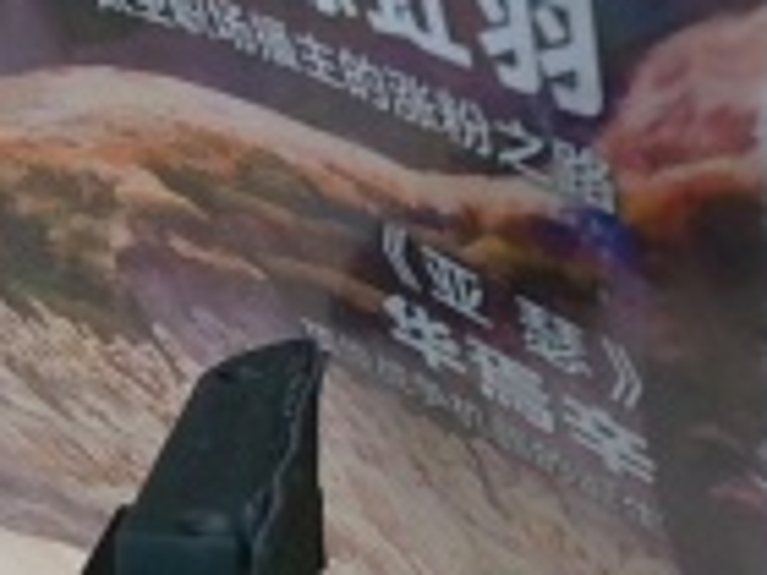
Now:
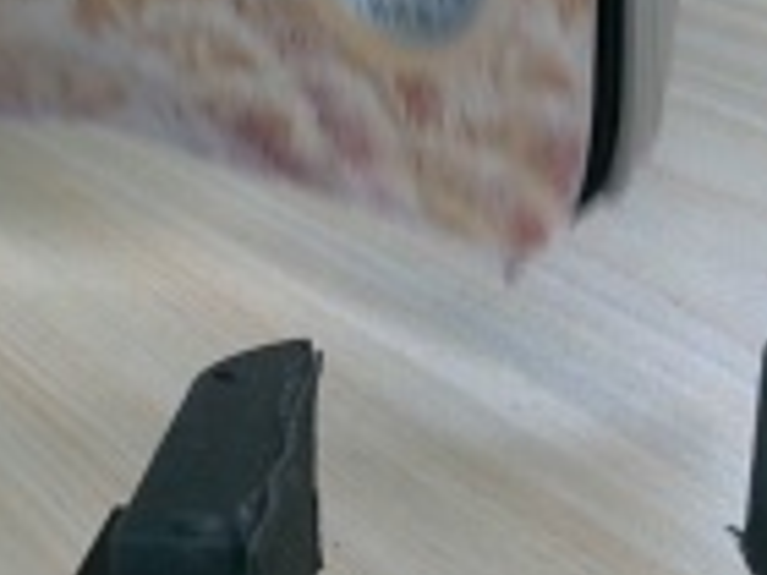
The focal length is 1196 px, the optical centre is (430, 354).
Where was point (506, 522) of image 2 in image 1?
hidden
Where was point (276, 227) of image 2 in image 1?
hidden
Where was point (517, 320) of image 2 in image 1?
hidden
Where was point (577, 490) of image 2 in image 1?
hidden
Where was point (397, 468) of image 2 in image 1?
hidden
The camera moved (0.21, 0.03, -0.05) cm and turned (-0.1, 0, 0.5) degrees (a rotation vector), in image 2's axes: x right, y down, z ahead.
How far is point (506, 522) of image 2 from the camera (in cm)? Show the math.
Match in image 1: hidden, so can't triangulate
Depth by eye ≈ 17.6 cm
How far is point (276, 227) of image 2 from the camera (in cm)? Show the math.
Match in image 1: hidden, so can't triangulate
Depth by eye ≈ 22.7 cm
